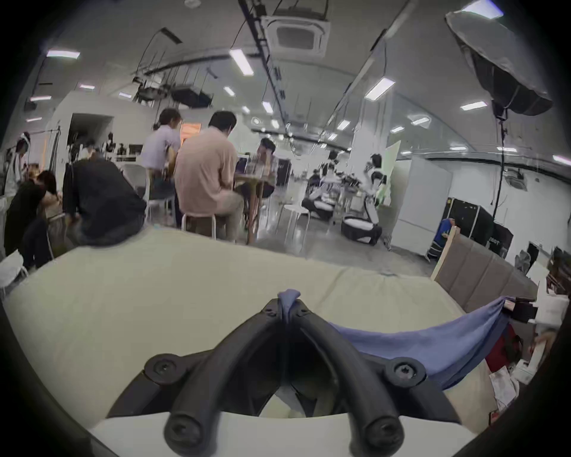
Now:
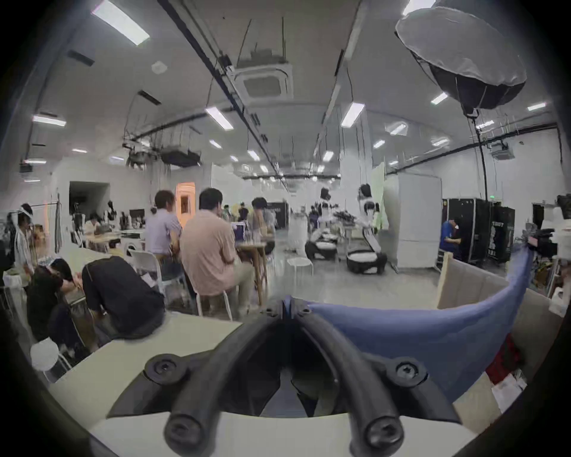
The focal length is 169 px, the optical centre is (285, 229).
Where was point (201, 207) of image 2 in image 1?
[210, 124]
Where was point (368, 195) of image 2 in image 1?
[378, 166]
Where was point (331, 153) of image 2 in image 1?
[347, 123]
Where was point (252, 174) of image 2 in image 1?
[260, 128]
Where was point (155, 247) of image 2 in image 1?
[150, 162]
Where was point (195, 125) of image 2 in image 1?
[213, 67]
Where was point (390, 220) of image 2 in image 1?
[393, 198]
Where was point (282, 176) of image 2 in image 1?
[291, 136]
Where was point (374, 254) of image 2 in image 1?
[370, 224]
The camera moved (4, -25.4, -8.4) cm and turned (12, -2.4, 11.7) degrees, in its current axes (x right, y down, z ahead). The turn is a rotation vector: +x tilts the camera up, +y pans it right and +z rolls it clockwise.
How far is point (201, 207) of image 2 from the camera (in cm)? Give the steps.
In image 1: (210, 124)
Lens distortion: too large to triangulate
Estimated depth ≈ 129.7 cm
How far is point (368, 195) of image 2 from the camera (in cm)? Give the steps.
In image 1: (378, 166)
Lens distortion: too large to triangulate
Estimated depth ≈ 267.3 cm
